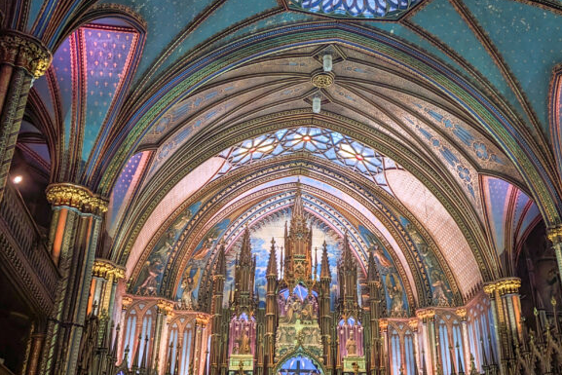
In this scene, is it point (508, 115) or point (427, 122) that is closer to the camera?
point (508, 115)

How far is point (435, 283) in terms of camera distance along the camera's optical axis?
24132 mm

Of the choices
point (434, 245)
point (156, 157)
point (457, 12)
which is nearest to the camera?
point (457, 12)

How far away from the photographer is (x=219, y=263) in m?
24.9

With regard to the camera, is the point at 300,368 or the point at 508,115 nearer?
the point at 508,115

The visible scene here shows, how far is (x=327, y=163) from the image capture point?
26091mm

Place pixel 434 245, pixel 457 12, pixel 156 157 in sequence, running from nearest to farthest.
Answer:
pixel 457 12, pixel 156 157, pixel 434 245

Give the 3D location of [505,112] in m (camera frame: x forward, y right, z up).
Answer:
(17.39, 6.18, 2.07)

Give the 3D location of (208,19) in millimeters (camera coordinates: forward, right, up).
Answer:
(16675, -1832, 4295)

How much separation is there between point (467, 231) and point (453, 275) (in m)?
2.71

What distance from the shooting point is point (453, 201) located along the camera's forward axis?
2227 cm

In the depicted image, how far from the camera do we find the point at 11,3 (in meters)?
11.0

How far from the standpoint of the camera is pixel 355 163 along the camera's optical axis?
25.4 metres

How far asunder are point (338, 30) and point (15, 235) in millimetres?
10911

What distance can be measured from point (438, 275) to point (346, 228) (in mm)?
4561

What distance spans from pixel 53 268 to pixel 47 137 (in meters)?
3.84

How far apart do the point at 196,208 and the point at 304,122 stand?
17.9ft

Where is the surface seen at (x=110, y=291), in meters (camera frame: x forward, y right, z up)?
(19.23, -4.92, -3.02)

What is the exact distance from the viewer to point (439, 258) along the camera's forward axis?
24262mm

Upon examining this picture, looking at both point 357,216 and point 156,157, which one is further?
point 357,216

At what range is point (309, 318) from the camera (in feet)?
78.8

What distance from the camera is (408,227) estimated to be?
25.2 m

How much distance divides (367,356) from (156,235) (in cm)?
880
